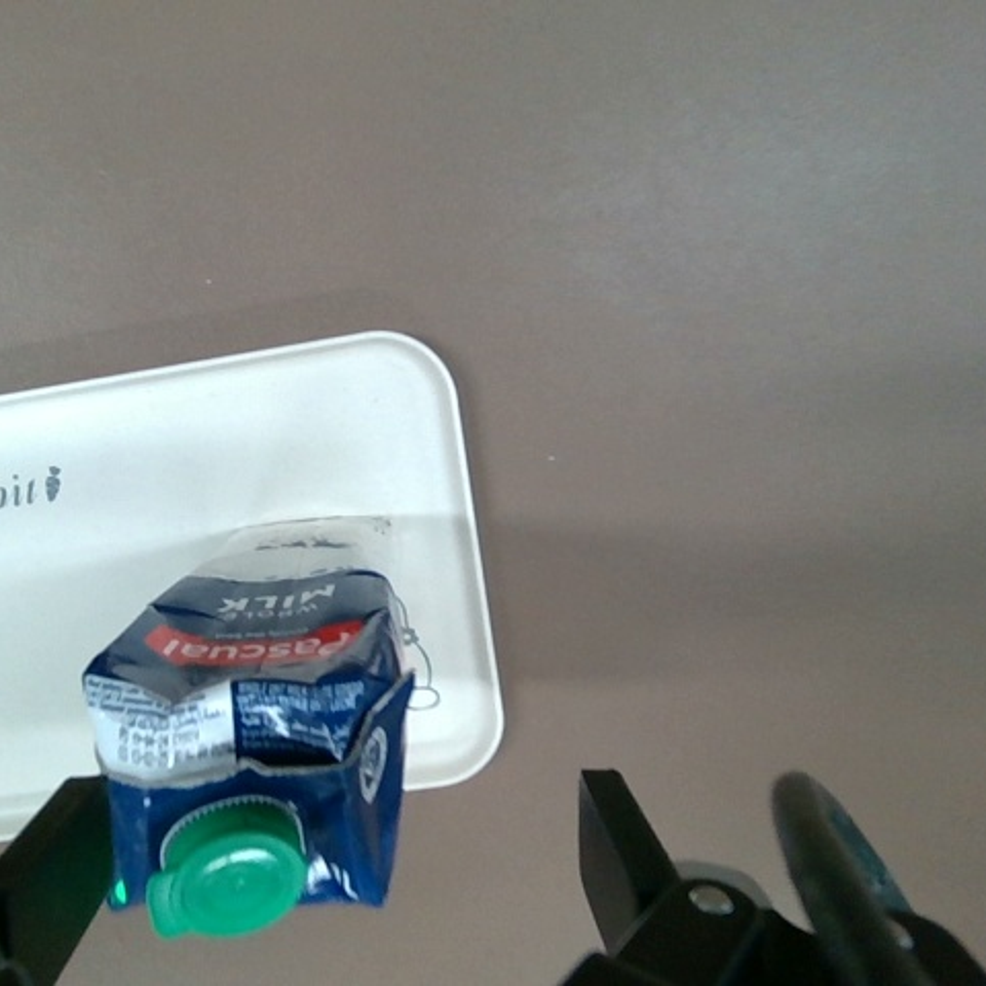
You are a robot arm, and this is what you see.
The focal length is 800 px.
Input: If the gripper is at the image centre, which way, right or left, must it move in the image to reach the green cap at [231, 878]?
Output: left
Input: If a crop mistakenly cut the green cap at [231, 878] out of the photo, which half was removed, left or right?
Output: left
